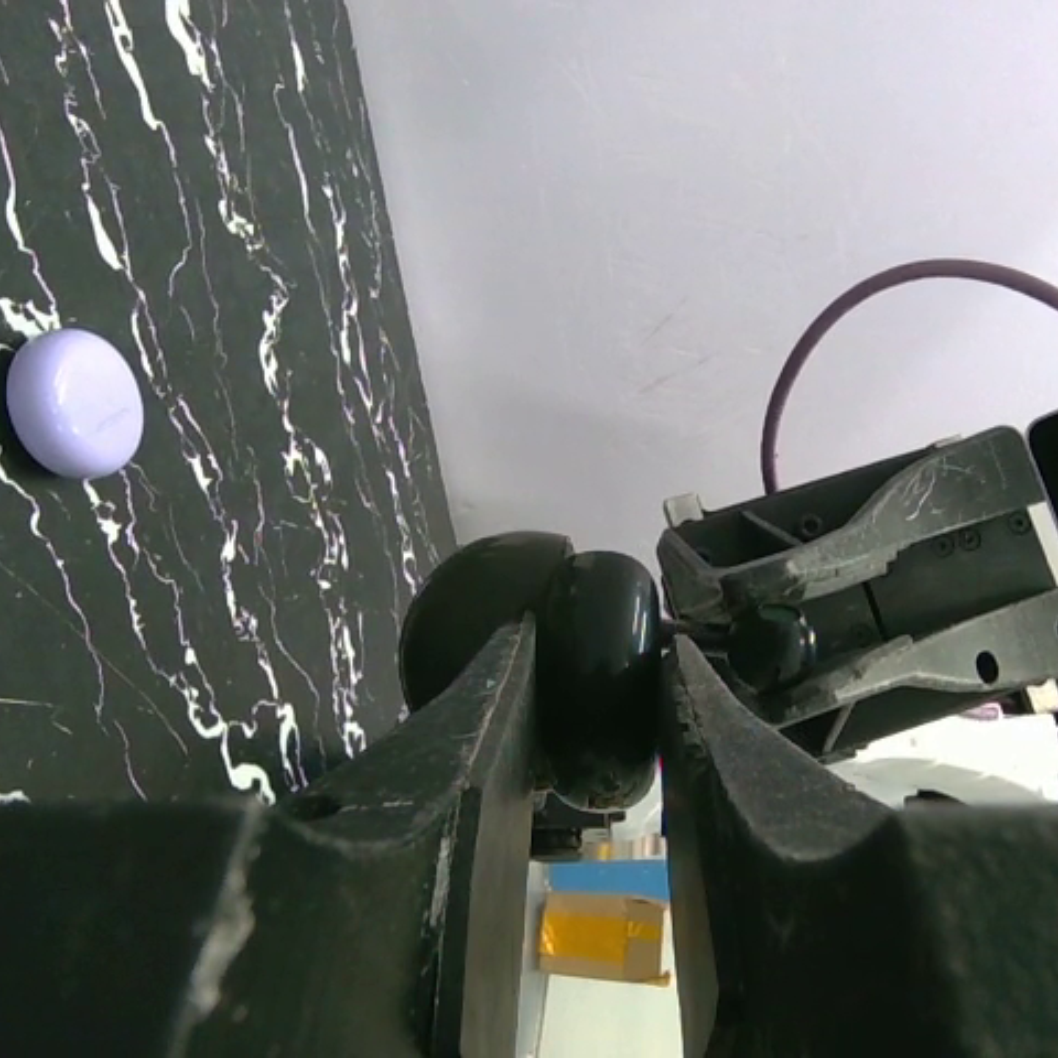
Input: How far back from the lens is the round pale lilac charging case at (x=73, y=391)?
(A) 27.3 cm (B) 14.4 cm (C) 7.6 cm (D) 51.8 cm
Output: A
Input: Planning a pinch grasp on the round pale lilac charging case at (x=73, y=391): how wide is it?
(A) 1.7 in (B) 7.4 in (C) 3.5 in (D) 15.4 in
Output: A
